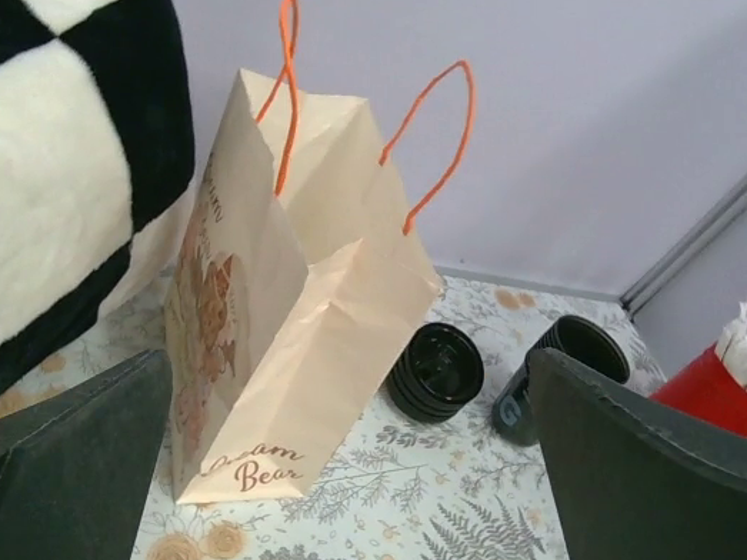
State the distance between the gripper fingertips and the bag near <306, 287>.
A: 6 centimetres B: 11 centimetres C: 37 centimetres D: 20 centimetres
-> D: 20 centimetres
